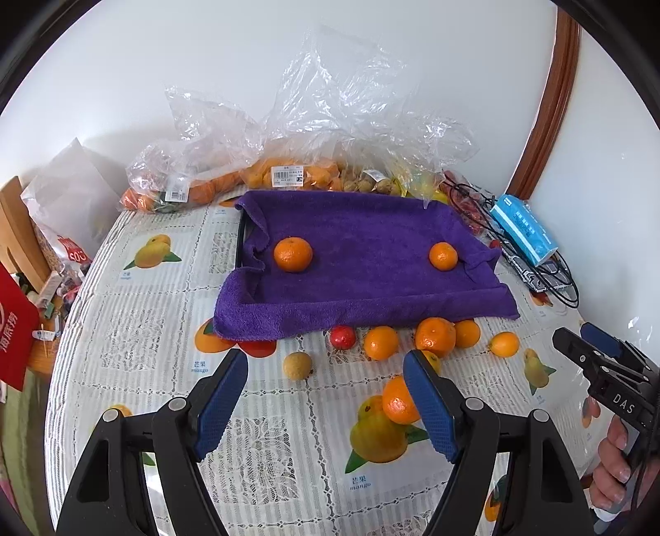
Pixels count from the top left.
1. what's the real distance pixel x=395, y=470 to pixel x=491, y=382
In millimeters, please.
152 mm.
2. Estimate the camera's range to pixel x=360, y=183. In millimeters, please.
413 mm.
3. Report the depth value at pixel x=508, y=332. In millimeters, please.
247 mm.
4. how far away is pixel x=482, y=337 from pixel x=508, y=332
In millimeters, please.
36 mm.
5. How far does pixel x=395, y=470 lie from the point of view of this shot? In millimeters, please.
164 mm.
